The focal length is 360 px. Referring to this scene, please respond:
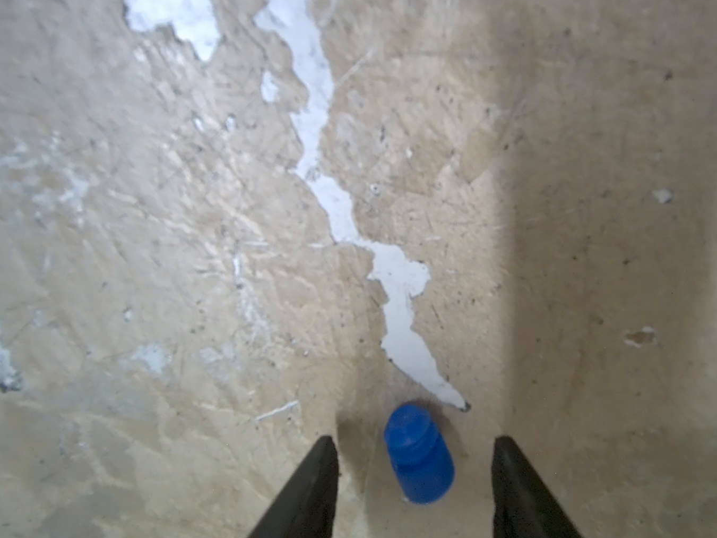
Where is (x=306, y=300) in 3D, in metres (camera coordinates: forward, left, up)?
(0.090, 0.012, -0.007)

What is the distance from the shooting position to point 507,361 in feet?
0.311

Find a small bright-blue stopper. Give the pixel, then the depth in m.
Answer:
(418, 455), 0.092 m

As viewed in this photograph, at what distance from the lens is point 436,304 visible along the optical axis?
89 millimetres

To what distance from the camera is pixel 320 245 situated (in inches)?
3.34

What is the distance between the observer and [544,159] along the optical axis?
0.243 ft

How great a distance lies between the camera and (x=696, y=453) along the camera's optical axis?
0.106 meters

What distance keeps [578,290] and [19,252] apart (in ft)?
0.424

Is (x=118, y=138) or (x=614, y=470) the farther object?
(x=614, y=470)

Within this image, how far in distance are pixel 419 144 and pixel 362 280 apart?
33mm

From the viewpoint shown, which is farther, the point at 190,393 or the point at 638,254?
the point at 190,393

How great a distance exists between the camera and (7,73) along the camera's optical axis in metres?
0.075

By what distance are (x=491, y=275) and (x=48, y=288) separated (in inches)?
4.00

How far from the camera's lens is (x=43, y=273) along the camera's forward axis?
3.58 inches

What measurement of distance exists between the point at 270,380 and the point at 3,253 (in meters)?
0.062

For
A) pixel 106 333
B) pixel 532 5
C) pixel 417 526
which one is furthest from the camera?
pixel 417 526

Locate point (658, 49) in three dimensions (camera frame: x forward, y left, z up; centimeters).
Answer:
(6.4, -6.3, 4.3)

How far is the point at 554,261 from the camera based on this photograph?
83mm
